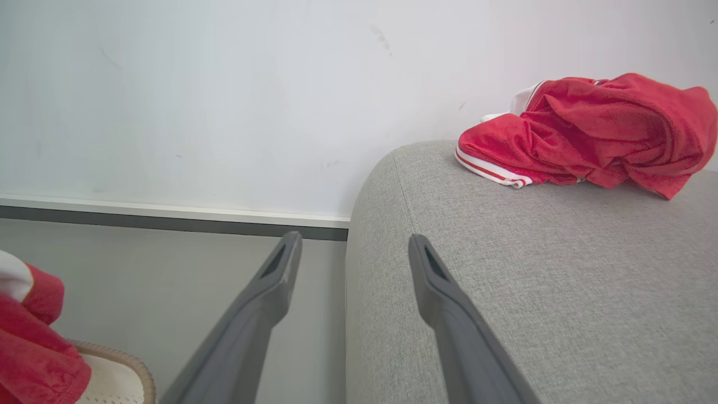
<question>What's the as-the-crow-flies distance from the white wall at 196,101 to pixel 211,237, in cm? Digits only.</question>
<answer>30.5</answer>
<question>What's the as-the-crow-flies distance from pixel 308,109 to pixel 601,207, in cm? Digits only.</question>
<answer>42.8</answer>
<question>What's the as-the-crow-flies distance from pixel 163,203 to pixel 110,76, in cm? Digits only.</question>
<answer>25.8</answer>
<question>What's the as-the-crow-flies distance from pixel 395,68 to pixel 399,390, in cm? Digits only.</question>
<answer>44.3</answer>
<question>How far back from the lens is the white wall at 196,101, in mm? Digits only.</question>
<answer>453</answer>
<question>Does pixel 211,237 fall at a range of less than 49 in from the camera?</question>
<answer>yep</answer>
